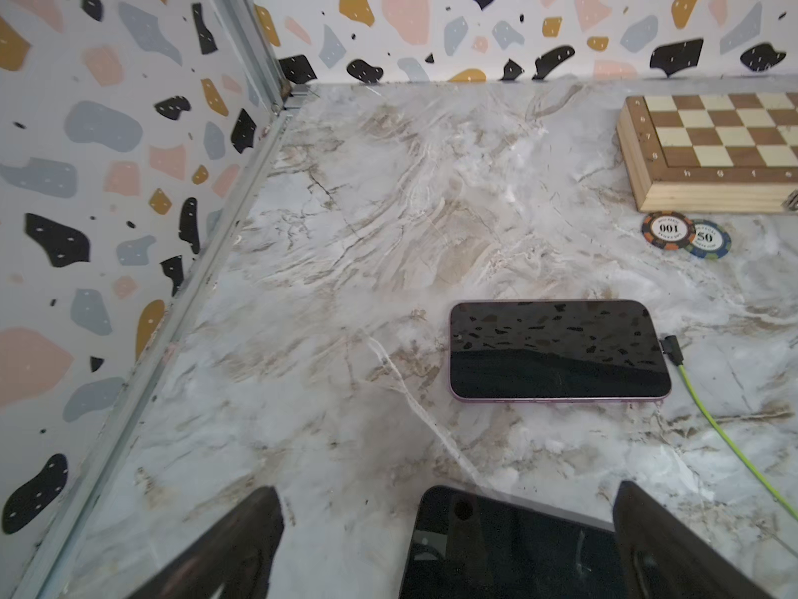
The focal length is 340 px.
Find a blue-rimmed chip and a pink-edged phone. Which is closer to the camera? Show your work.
Blue-rimmed chip: at (710, 246), depth ≈ 27.5 cm
Pink-edged phone: at (574, 350), depth ≈ 23.2 cm
Comparison: 23.2 < 27.5
Answer: pink-edged phone
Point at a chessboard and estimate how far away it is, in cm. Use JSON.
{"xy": [727, 152], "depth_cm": 28.8}
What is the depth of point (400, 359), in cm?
24.6
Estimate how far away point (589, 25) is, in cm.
39.9
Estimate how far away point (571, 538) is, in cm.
18.0
